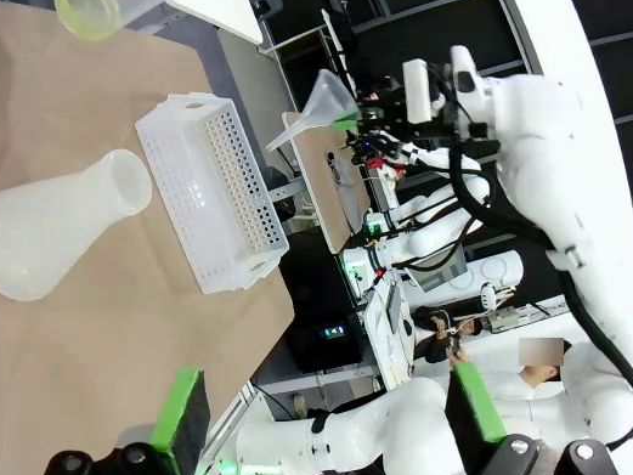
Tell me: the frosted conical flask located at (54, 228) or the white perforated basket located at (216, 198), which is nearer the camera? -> The frosted conical flask
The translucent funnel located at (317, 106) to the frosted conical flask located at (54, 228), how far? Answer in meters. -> 0.436 meters
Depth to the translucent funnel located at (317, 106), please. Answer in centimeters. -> 62.8 centimeters
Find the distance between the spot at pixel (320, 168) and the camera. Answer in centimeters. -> 188.6 centimeters
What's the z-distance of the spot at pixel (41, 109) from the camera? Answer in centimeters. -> 41.4 centimeters
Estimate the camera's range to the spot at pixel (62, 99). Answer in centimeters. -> 44.9 centimeters
